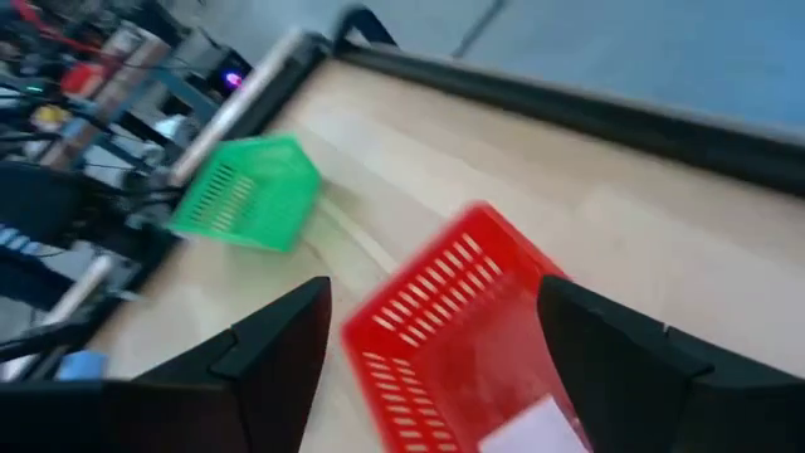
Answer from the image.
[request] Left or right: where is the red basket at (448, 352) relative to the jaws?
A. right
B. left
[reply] A
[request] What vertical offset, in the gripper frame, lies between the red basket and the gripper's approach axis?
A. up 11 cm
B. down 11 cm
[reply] B
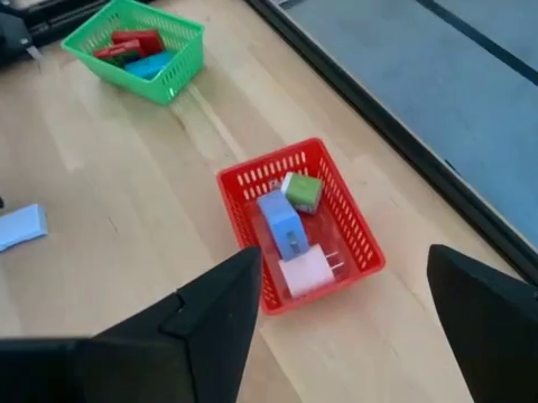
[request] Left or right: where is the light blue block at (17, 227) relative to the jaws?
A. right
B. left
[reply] B
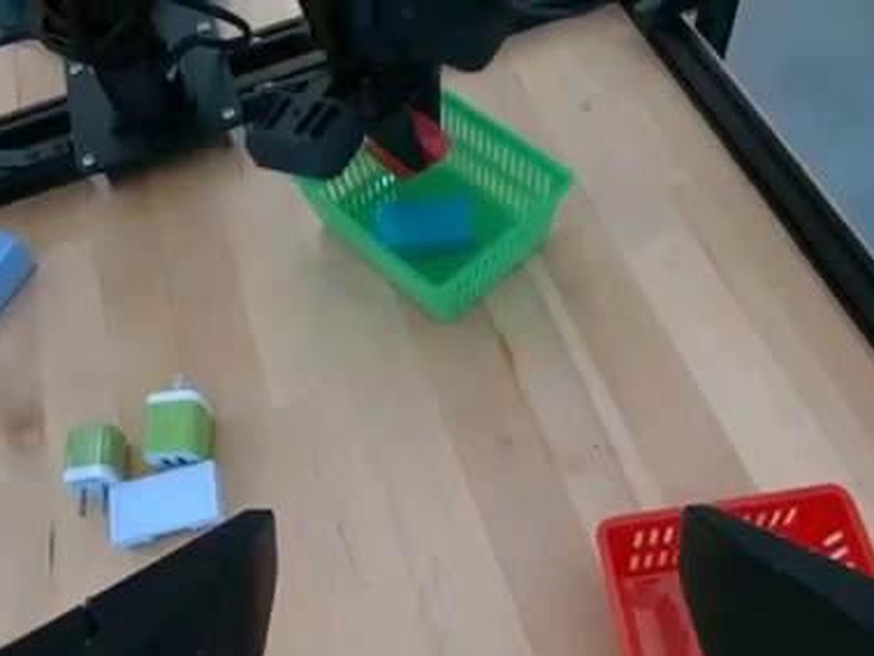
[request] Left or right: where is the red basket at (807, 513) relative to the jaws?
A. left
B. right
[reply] B
